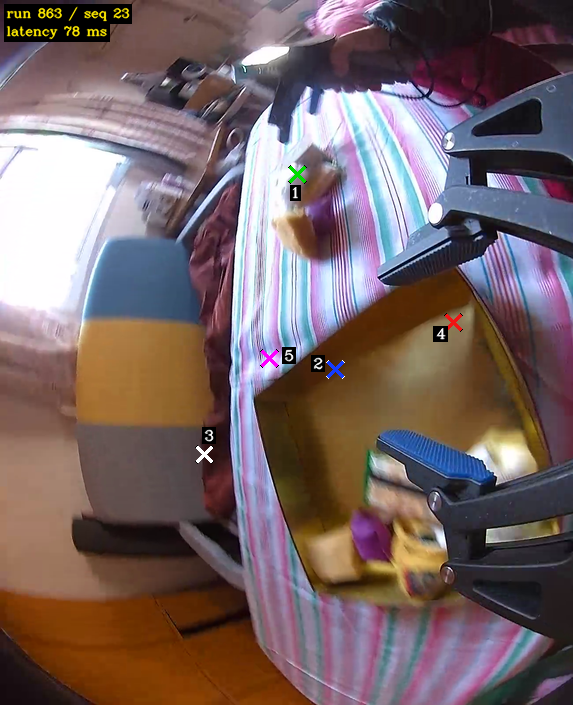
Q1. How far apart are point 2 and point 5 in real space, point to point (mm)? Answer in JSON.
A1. {"value_mm": 141}

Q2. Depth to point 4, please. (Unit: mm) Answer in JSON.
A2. {"value_mm": 216}

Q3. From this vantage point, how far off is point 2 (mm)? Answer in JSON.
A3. {"value_mm": 307}

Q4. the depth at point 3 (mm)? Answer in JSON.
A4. {"value_mm": 559}

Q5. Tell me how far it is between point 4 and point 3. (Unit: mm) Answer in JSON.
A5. {"value_mm": 561}

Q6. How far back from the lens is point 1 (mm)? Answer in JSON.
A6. {"value_mm": 338}

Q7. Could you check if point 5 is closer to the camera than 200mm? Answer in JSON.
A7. {"value": false}

